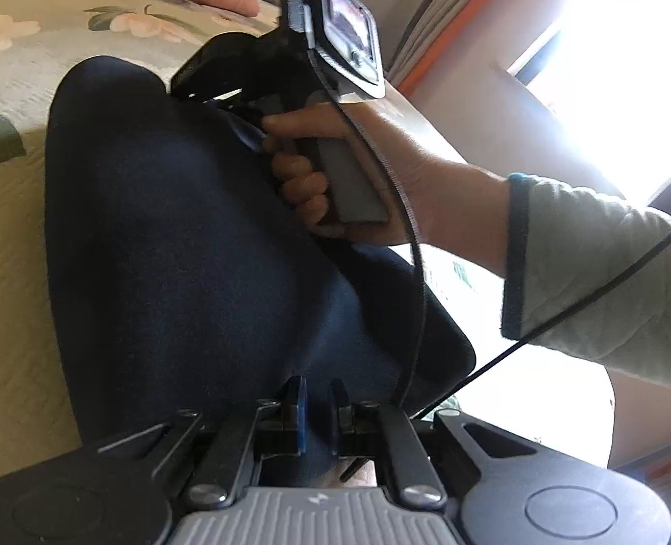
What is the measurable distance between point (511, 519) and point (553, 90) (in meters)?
1.880

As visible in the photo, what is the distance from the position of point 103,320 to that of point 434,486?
5.04 inches

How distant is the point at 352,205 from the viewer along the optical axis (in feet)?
0.695

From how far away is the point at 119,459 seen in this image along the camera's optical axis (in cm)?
5.9

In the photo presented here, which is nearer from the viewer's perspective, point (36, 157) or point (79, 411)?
point (79, 411)

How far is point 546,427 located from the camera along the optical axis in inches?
13.96

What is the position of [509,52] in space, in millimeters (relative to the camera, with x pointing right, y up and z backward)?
(841, 1073, -1374)

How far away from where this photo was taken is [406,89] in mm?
1716

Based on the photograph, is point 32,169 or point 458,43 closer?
point 32,169

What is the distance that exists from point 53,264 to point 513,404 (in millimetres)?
401

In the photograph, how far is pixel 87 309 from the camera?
0.400 ft

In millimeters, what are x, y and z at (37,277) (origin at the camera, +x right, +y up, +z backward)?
(-148, 0, -137)

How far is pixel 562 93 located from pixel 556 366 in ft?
4.862

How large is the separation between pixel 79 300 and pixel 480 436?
15.2cm

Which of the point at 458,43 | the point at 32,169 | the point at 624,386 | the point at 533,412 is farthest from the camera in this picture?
the point at 458,43

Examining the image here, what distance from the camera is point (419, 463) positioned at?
68mm

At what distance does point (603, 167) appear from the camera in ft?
3.977

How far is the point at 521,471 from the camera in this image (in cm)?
6.0

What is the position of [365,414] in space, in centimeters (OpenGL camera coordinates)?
(0.9, -4.2, -10.2)

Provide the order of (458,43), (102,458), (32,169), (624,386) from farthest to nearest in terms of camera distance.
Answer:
(458,43) → (624,386) → (32,169) → (102,458)

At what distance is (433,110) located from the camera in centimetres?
170.9

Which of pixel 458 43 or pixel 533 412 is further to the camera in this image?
pixel 458 43

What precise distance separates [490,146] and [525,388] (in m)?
1.462
